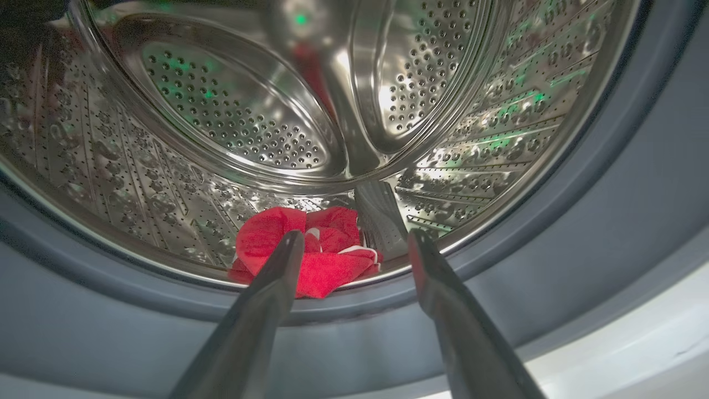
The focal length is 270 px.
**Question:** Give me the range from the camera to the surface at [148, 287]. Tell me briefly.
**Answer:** The camera is 18.8 centimeters from the surface at [148, 287].

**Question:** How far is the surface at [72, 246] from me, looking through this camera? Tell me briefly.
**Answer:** 17.2 centimeters or so.

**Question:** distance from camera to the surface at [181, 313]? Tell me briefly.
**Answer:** The surface at [181, 313] sits about 18.6 centimeters away.

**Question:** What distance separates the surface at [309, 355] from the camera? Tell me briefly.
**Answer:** About 17.2 centimeters from the camera.

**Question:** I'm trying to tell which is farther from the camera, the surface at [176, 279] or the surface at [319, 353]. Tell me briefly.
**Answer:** The surface at [176, 279], I'd say.

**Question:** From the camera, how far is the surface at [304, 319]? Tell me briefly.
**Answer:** 19.0 centimeters from the camera.

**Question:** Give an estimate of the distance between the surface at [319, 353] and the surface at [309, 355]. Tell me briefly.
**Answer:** About 0.6 centimeters apart.

